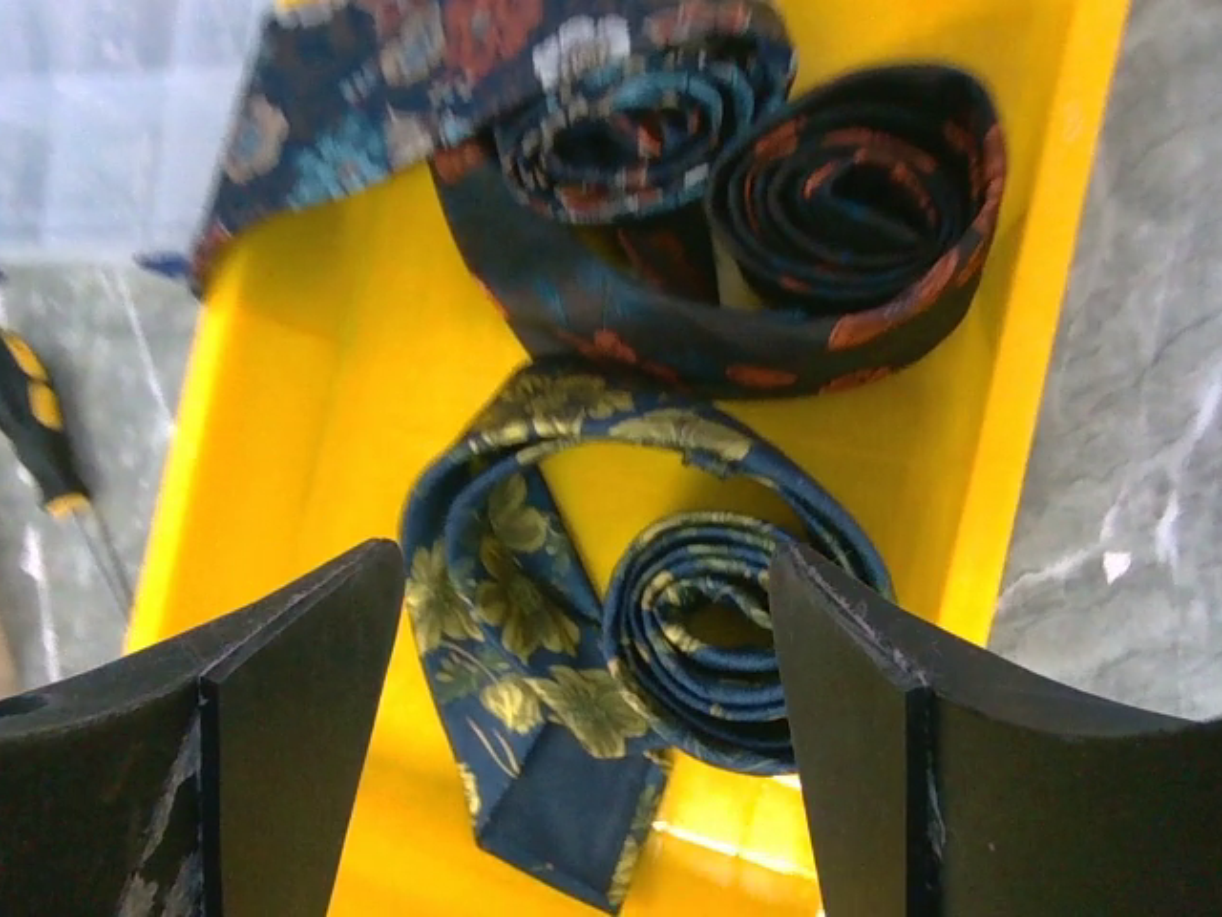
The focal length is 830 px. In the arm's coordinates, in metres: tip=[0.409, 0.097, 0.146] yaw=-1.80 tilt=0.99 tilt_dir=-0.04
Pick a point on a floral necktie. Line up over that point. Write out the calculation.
Floral necktie: pixel (581, 679)
Going straight down, the gripper lands at: (690, 549)
Offset right in the image: about -0.040 m
Offset up in the image: about -0.042 m
Image right, in the arm's axes = (cos(yaw), sin(yaw)) = (cos(-1.80), sin(-1.80)) = (-0.227, -0.974)
Image up, in the arm's axes = (-sin(yaw), cos(yaw)) = (0.974, -0.227)
Move = offset right * image right + offset up * image up = -0.040 * (-0.227, -0.974) + (-0.042) * (0.974, -0.227) = (-0.032, 0.048) m
Target = tip + move = (0.409, 0.097) + (-0.032, 0.048) = (0.377, 0.145) m
Distance to move = sqrt((-0.032)^2 + 0.048^2) = 0.058 m
Lined up to begin with (within 0.02 m)? 0.058 >= 0.02, so no
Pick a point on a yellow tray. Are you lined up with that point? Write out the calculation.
Yellow tray: pixel (356, 352)
Going straight down, the gripper lands at: (690, 549)
Offset right in the image: about -0.135 m
Offset up in the image: about 0.072 m
Image right, in the arm's axes = (cos(yaw), sin(yaw)) = (cos(-1.80), sin(-1.80)) = (-0.227, -0.974)
Image up, in the arm's axes = (-sin(yaw), cos(yaw)) = (0.974, -0.227)
Move = offset right * image right + offset up * image up = -0.135 * (-0.227, -0.974) + 0.072 * (0.974, -0.227) = (0.101, 0.115) m
Target = tip + move = (0.409, 0.097) + (0.101, 0.115) = (0.510, 0.212) m
Distance to move = sqrt(0.101^2 + 0.115^2) = 0.153 m
Lined up (within 0.02 m)? 0.153 >= 0.02, so no
